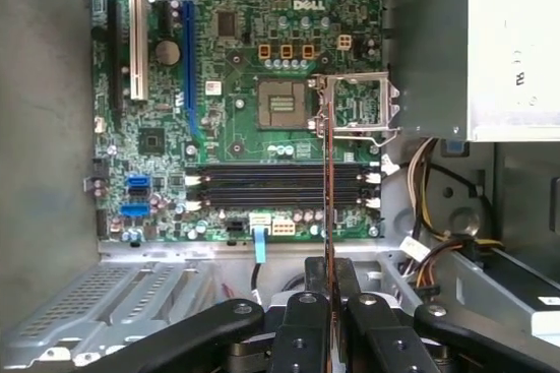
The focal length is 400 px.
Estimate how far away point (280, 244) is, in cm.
36.2
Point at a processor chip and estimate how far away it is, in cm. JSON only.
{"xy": [281, 97], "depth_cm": 34.1}
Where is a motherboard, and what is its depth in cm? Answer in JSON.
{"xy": [214, 56], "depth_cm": 33.9}
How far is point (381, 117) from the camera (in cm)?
32.5
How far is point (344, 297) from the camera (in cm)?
12.2
